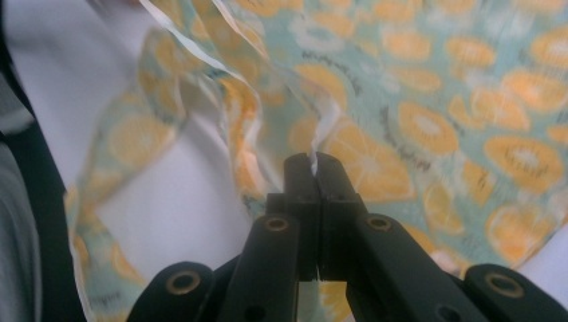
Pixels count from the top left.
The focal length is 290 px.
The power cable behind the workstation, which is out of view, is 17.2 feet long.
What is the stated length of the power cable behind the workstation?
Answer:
The power cable is stated to be 17.2 feet long.
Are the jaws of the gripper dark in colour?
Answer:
Yes, they are black.
From the camera's point of view, which is nearer: the spot at x=352, y=63 or the spot at x=304, y=199?
Answer:
the spot at x=304, y=199
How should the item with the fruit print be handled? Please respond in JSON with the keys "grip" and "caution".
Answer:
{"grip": "Pinch an edge firmly between the jaws", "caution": "Move slowly to avoid snagging or bunching the material"}
Depth-wise, which is further back, the spot at x=548, y=200 or the spot near x=434, y=101?
Answer:
the spot near x=434, y=101
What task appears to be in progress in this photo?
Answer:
The gripper appears to be grasping and manipulating a piece of fabric printed with orange slices.
